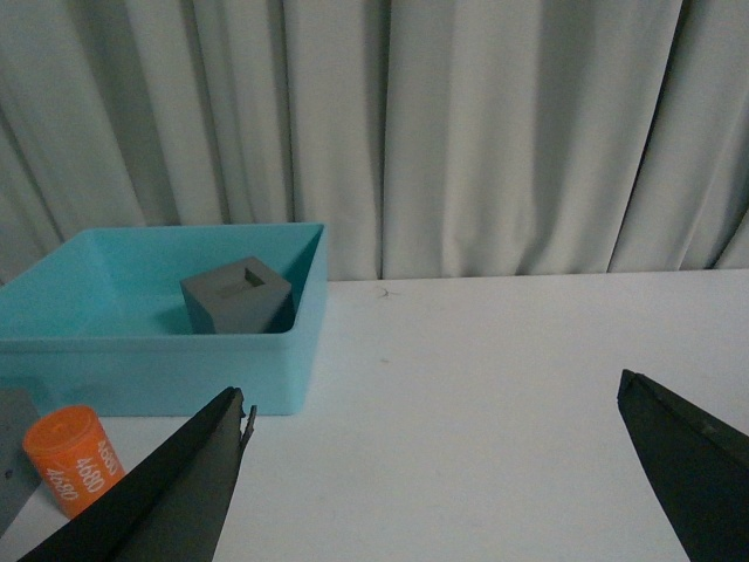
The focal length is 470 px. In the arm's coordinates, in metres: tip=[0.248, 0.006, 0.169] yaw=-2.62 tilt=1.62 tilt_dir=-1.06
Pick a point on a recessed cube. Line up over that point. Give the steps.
Recessed cube: at (240, 297)
Where the gripper would land: below the picture
Offset right in the picture ≈ -0.151 m
Offset up in the picture ≈ 0.341 m
Picture right, in the arm's axes = (cos(yaw), sin(yaw)) = (cos(-2.62), sin(-2.62)) = (-0.867, -0.498)
Picture up, in the arm's axes = (-sin(yaw), cos(yaw)) = (0.498, -0.867)
Move = offset right × picture right + offset up × picture up = -0.151 × (-0.867, -0.498) + 0.341 × (0.498, -0.867) = (0.301, -0.220) m
Target = tip + move = (0.248, 0.006) + (0.301, -0.220) = (0.549, -0.214) m
Distance to move = √(0.301² + (-0.220)²) = 0.373 m
Already lined up (within 0.02 m)? 0.373 ≥ 0.02, so no
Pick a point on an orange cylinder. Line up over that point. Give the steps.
Orange cylinder: at (68, 447)
Where the gripper would land: below the picture
Offset right in the picture ≈ -0.230 m
Offset up in the picture ≈ 0.158 m
Picture right, in the arm's axes = (cos(yaw), sin(yaw)) = (cos(-2.62), sin(-2.62)) = (-0.867, -0.498)
Picture up, in the arm's axes = (-sin(yaw), cos(yaw)) = (0.498, -0.867)
Move = offset right × picture right + offset up × picture up = -0.230 × (-0.867, -0.498) + 0.158 × (0.498, -0.867) = (0.278, -0.022) m
Target = tip + move = (0.248, 0.006) + (0.278, -0.022) = (0.526, -0.016) m
Distance to move = √(0.278² + (-0.022)²) = 0.279 m
Already lined up (within 0.02 m)? 0.279 ≥ 0.02, so no
